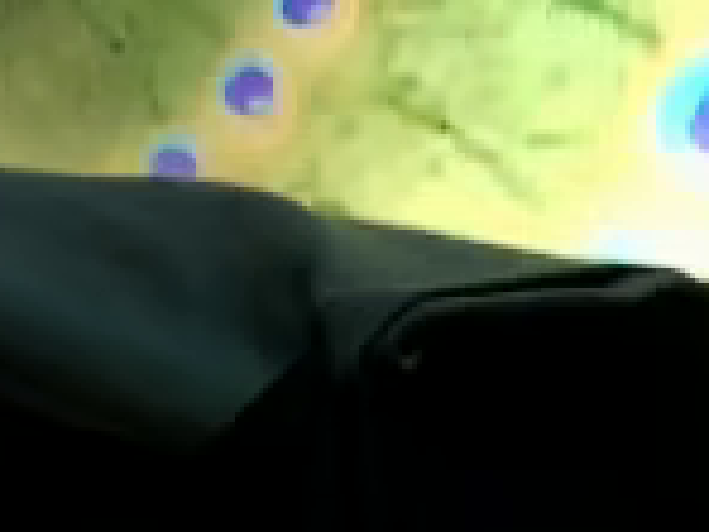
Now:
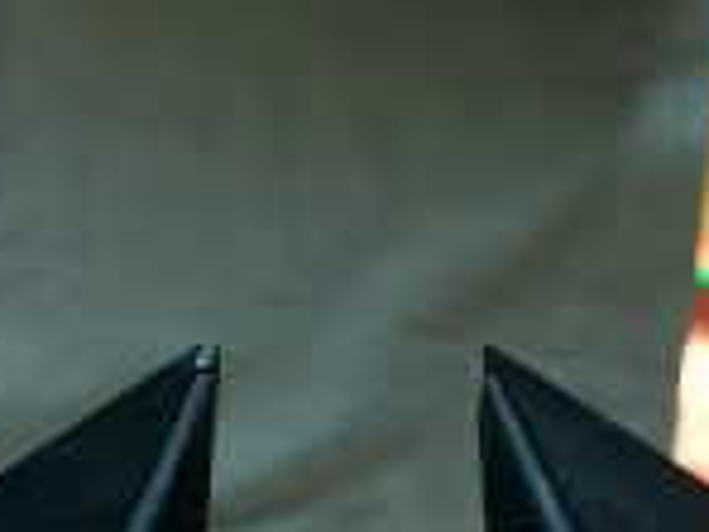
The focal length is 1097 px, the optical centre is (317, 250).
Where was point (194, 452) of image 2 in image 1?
on the gripper
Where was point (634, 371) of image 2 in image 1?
out of view
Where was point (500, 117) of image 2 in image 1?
out of view
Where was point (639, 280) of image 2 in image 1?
out of view
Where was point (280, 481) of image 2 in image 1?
out of view
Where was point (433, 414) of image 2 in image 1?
out of view
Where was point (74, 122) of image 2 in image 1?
out of view
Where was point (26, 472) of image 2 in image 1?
on the gripper
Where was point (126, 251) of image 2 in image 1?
out of view
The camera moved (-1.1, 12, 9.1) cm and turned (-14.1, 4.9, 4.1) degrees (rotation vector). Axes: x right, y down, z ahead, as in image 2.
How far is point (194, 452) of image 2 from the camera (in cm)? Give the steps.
Same point in image 1: it moves with the camera, so can't triangulate
Estimated depth ≈ 14.4 cm
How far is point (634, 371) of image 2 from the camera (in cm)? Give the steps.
Same point in image 1: out of view, so can't triangulate
Estimated depth ≈ 25.8 cm
